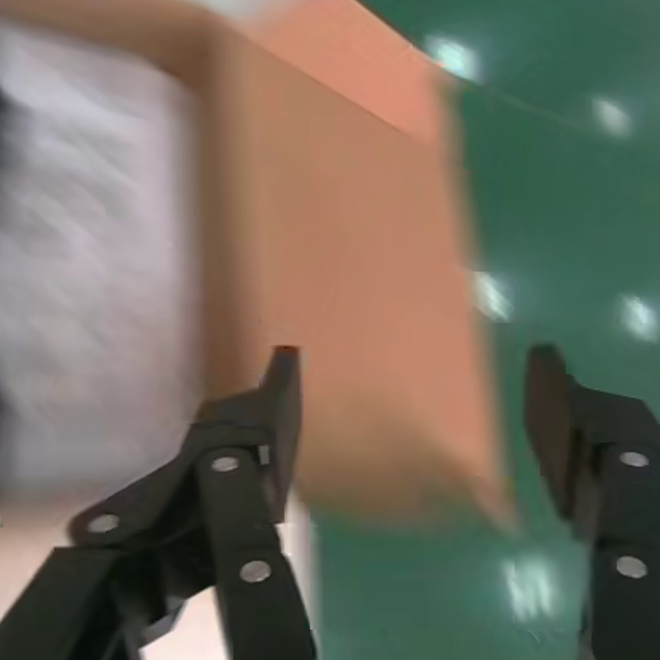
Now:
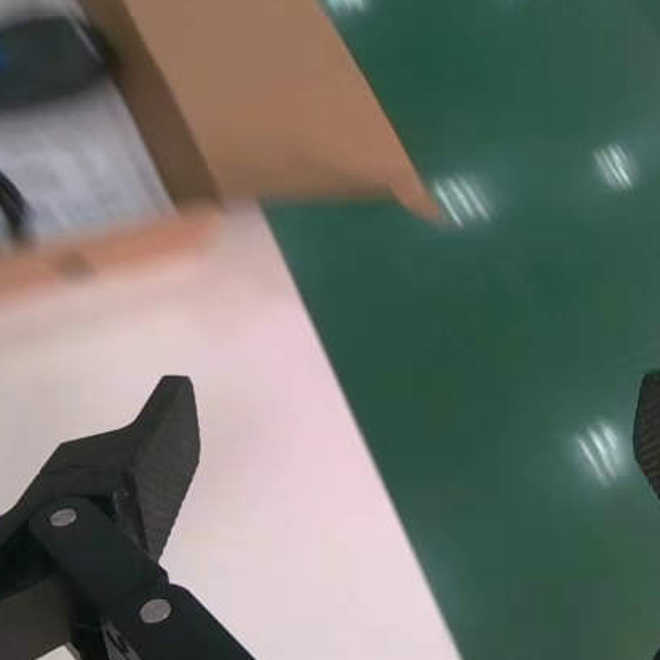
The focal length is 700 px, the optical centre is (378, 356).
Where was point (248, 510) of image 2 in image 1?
out of view
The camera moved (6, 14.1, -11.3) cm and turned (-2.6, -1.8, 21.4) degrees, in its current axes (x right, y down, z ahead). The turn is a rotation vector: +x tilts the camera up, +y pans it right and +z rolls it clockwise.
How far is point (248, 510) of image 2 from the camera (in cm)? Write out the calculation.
Same point in image 1: out of view, so can't triangulate
Depth ≈ 40.4 cm
